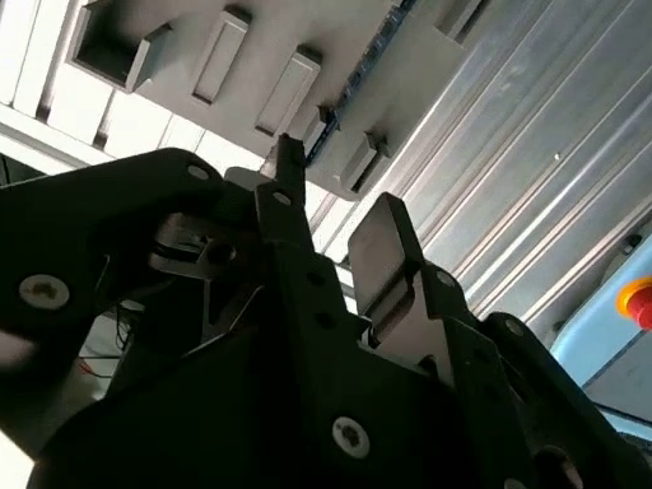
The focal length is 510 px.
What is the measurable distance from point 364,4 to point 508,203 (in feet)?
0.57

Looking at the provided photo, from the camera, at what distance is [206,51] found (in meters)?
0.28

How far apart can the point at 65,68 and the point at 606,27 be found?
1.093 ft

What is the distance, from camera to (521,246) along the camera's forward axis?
0.39m

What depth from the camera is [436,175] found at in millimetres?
354

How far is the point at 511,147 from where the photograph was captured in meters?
0.34

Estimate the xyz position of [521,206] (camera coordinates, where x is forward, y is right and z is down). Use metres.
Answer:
(0.370, 0.140, -0.027)

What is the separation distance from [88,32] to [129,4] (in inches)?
1.39

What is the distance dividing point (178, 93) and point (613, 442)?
28.9 centimetres

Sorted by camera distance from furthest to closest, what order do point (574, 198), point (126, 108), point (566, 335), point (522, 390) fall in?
point (566, 335), point (574, 198), point (126, 108), point (522, 390)

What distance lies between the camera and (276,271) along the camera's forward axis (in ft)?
0.30

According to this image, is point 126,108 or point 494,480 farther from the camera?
point 126,108

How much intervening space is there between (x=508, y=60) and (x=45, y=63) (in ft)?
0.95

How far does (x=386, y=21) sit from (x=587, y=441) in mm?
249

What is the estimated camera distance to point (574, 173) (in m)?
0.36

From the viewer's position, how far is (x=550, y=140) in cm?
34.2

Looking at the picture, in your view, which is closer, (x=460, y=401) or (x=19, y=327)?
(x=19, y=327)

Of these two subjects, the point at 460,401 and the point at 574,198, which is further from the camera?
the point at 574,198

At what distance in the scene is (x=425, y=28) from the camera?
0.29 metres

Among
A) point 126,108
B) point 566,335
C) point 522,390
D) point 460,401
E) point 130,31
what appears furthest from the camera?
point 566,335

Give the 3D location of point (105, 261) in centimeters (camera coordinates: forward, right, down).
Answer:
(9.0, -4.0, 0.3)

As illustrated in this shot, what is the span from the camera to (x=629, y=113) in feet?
1.10

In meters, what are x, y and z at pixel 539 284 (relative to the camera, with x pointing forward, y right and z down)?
(0.410, 0.169, 0.032)
